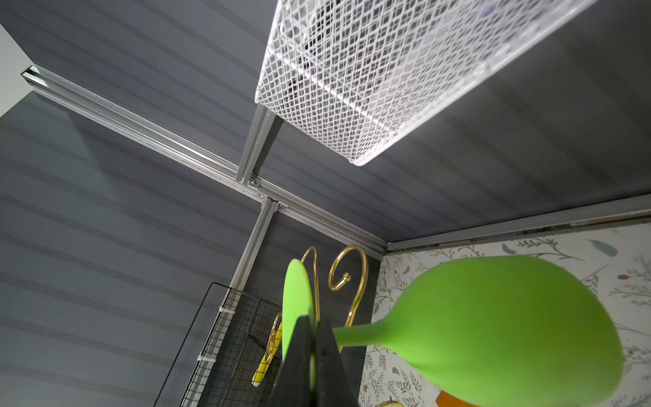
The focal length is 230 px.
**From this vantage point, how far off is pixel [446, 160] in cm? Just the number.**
35.6

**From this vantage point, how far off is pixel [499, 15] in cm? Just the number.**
10.4

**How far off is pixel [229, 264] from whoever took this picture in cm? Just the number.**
55.7

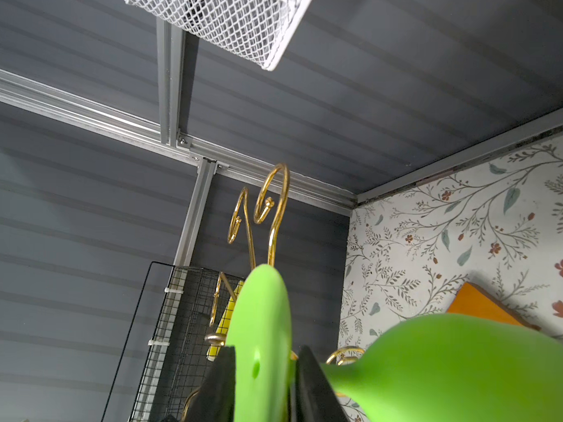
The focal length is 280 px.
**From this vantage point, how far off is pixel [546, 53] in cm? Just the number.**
30.3

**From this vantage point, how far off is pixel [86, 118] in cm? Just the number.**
53.1

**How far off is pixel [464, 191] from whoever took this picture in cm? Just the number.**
43.4

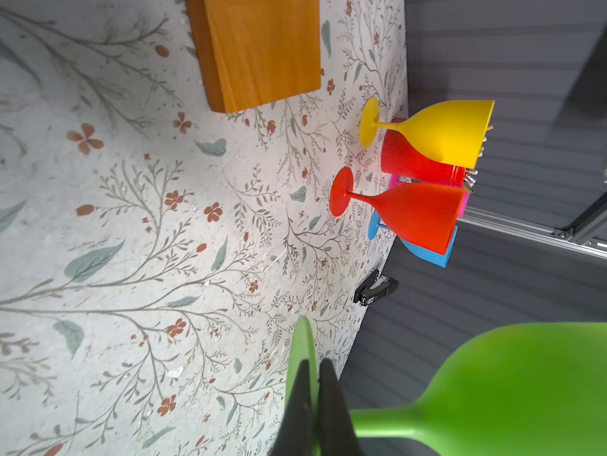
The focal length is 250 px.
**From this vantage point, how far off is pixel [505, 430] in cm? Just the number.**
8.1

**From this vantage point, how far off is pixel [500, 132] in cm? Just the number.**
55.1

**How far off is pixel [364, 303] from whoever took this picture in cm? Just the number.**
61.1

